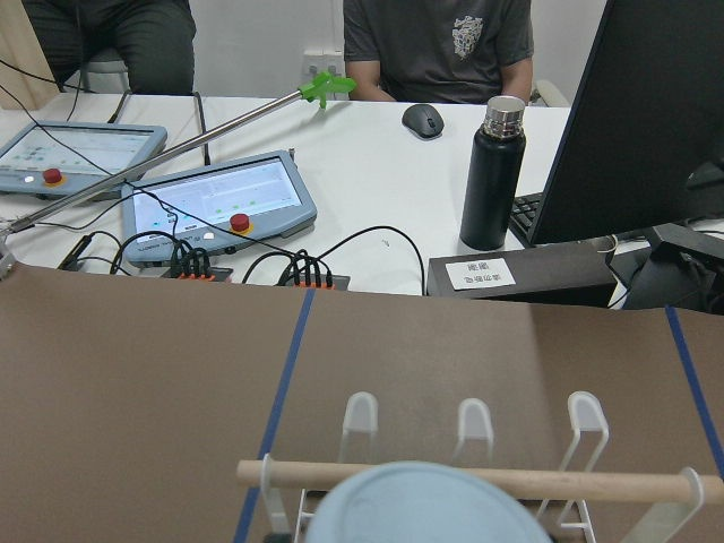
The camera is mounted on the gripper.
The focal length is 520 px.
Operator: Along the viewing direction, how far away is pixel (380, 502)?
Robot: 21.4 centimeters
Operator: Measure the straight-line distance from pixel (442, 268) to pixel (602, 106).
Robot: 27.6 centimeters
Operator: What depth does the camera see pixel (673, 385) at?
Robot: 50.9 centimeters
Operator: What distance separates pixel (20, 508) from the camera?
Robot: 43.5 centimeters
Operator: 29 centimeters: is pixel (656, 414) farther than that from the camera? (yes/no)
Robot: yes
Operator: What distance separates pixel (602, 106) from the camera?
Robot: 48.4 centimeters
